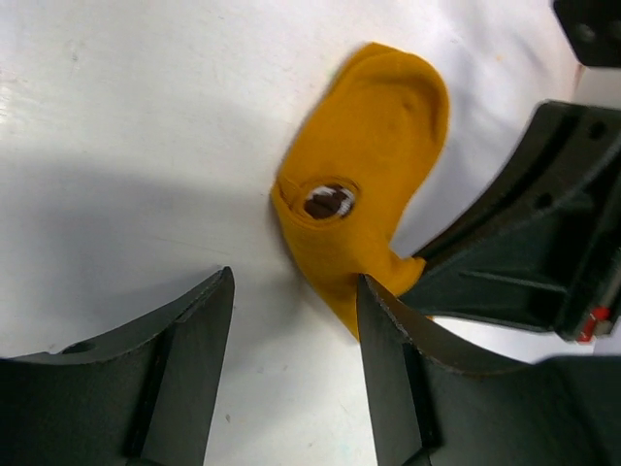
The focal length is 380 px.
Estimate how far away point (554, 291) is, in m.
0.178
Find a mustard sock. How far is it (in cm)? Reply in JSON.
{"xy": [370, 145], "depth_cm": 19.0}
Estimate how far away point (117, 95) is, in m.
0.122
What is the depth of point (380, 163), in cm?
19.4
